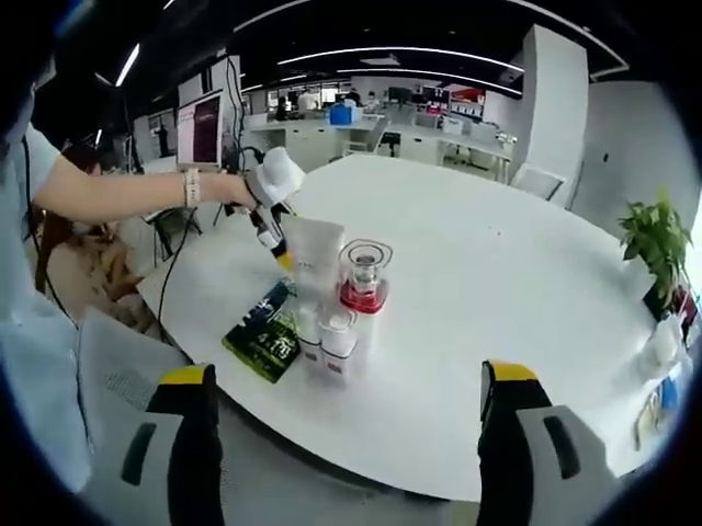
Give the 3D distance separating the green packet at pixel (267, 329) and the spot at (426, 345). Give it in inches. roughly 8.7in
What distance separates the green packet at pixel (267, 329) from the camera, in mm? About 305mm.
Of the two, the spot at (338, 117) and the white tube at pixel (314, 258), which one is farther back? It's the spot at (338, 117).
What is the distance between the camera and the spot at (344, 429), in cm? Maybe 20.3cm.
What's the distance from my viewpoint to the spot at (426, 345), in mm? Roughly 287mm from the viewpoint.
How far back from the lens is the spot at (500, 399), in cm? Depth: 6.3cm.
